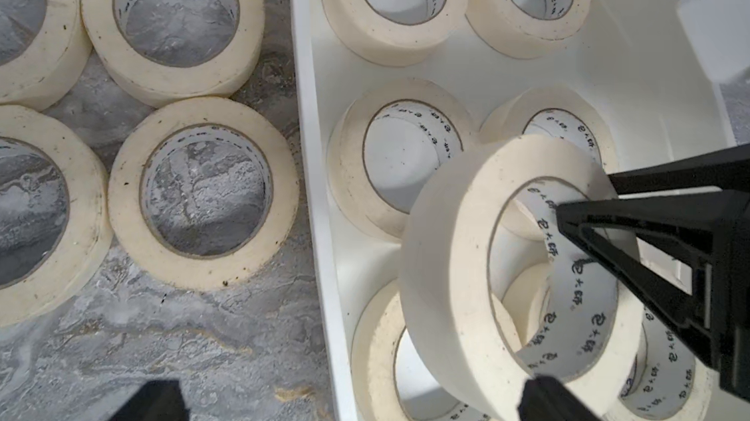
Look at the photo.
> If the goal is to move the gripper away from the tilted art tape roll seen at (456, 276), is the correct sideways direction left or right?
left
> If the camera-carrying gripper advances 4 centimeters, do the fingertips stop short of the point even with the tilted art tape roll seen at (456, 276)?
yes
